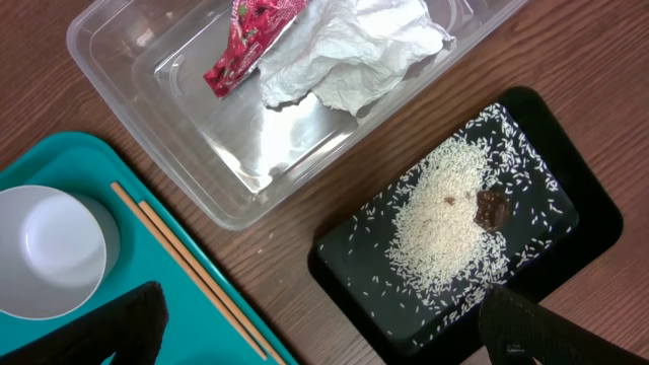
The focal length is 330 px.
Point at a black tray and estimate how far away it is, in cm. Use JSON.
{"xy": [544, 273], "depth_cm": 34.9}
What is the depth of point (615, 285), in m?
0.369
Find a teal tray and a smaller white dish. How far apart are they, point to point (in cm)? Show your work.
Teal tray: pixel (73, 163), depth ≈ 32.5 cm
Smaller white dish: pixel (59, 233), depth ≈ 32.4 cm
Gap across the image ≈ 7.1 cm
Depth gap = 32.5 − 32.4 = 0.1 cm
Total distance = √(gap across the image² + depth gap²) = √(7.1² + 0.1²) = 7.1 cm
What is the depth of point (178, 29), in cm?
31.0
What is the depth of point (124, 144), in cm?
32.9
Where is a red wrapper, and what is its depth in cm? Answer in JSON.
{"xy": [262, 16], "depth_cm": 28.6}
